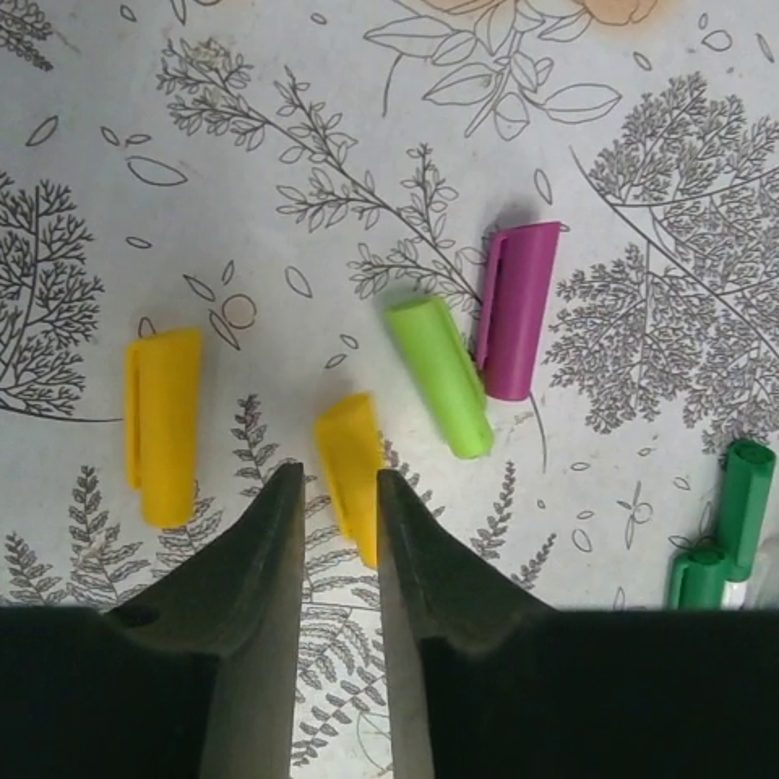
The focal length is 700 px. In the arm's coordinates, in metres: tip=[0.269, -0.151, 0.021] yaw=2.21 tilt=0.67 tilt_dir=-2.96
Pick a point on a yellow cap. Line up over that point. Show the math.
Yellow cap: pixel (163, 356)
Going straight down, the gripper lands at: (328, 464)
Offset right in the image ≈ -0.034 m
Offset up in the image ≈ 0.029 m
Image right, in the arm's axes = (cos(yaw), sin(yaw)) = (cos(2.21), sin(2.21)) = (-0.597, 0.803)
Image up, in the arm's axes = (-sin(yaw), cos(yaw)) = (-0.803, -0.597)
Move = offset right × image right + offset up × image up = -0.034 × (-0.597, 0.803) + 0.029 × (-0.803, -0.597) = (-0.003, -0.045) m
Goal = tip + move = (0.269, -0.151) + (-0.003, -0.045) = (0.266, -0.196) m
Distance to move = √((-0.003)² + (-0.045)²) = 0.045 m
Lined up already (within 0.02 m)? 0.045 ≥ 0.02, so no
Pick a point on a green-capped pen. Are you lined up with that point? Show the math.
Green-capped pen: pixel (421, 320)
Going straight down, the gripper lands at: (328, 464)
Offset right in the image ≈ 0.019 m
Offset up in the image ≈ 0.033 m
Image right, in the arm's axes = (cos(yaw), sin(yaw)) = (cos(2.21), sin(2.21)) = (-0.597, 0.803)
Image up, in the arm's axes = (-sin(yaw), cos(yaw)) = (-0.803, -0.597)
Move = offset right × image right + offset up × image up = 0.019 × (-0.597, 0.803) + 0.033 × (-0.803, -0.597) = (-0.038, -0.004) m
Goal = tip + move = (0.269, -0.151) + (-0.038, -0.004) = (0.231, -0.155) m
Distance to move = √((-0.038)² + (-0.004)²) = 0.038 m
Lined up (within 0.02 m)? 0.038 ≥ 0.02, so no
